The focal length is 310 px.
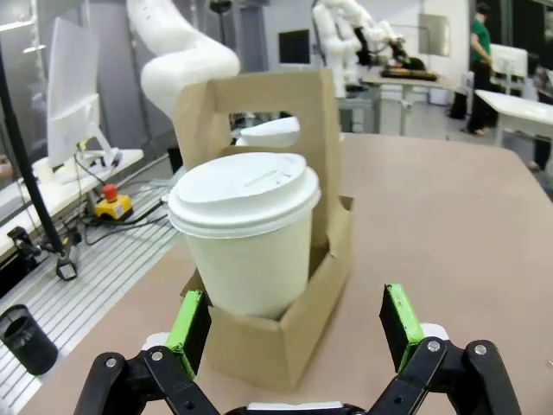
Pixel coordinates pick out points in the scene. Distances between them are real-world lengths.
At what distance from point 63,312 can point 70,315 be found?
0.075 ft

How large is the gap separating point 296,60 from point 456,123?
2581 mm

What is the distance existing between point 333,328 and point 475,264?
19.9cm

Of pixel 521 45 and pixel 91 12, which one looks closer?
pixel 91 12

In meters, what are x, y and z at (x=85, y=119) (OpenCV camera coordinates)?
(-0.579, -0.286, 0.803)

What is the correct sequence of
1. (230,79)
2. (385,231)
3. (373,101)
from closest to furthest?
(230,79), (385,231), (373,101)

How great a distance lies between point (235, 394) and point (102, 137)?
1009mm

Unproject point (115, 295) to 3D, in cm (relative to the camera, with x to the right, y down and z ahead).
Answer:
(-32.0, 16.2, 55.9)

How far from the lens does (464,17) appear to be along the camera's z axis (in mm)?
4137

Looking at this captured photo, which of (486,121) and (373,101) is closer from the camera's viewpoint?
(373,101)

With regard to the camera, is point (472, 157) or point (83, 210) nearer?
point (472, 157)

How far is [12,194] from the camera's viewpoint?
0.797 metres

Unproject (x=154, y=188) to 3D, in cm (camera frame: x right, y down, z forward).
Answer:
(-40.0, -8.6, 98.2)

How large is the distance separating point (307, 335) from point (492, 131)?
14.941ft

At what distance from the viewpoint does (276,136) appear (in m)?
0.225

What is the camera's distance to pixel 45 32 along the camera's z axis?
2285 mm

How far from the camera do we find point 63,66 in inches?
23.79

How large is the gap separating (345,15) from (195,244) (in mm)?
2154

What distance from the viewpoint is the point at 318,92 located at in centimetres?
18.1

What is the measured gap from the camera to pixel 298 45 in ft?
8.601

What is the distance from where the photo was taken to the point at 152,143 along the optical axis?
392.8 centimetres

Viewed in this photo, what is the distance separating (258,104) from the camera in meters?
0.201

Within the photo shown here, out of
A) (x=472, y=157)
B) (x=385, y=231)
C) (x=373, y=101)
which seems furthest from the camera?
(x=373, y=101)
